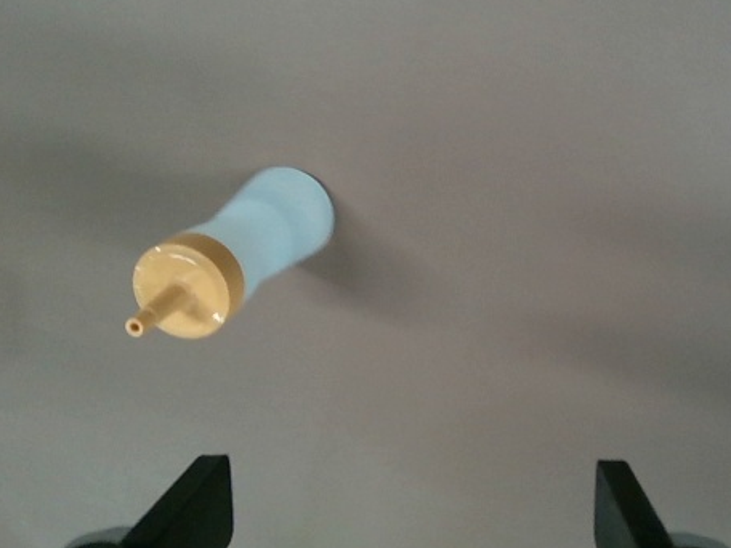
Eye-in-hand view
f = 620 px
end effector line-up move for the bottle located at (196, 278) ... 122 mm to the left / 26 mm up
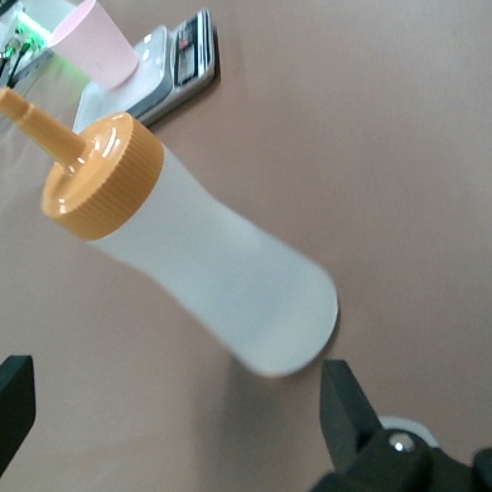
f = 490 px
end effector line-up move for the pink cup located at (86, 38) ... 121 mm to the left / 180 mm up
